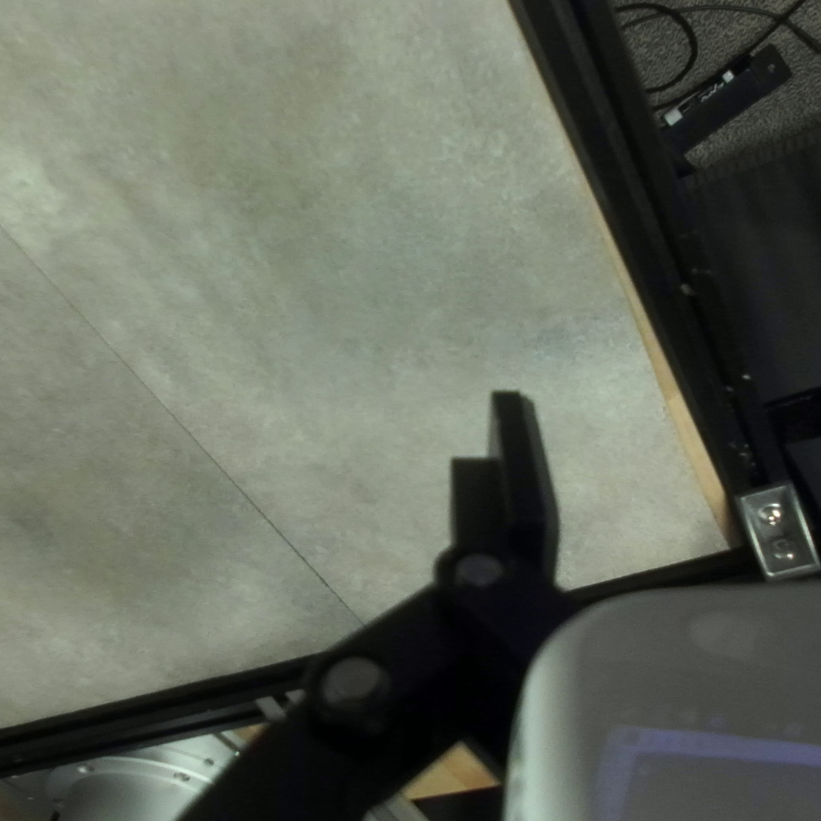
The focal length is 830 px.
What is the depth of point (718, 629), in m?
0.079
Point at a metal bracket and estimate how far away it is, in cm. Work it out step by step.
Pixel: (777, 530)
Edge pixels: (750, 543), (807, 524)
Size in the image = √((807 − 750)² + (543 − 524)²) = 60 px
True size ≈ 2.0 cm
Depth = focal length × true size / size in the image = 830 × 2.0 / 60 = 27.7 cm
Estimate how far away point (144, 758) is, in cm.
47.2
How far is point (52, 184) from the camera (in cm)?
24.4
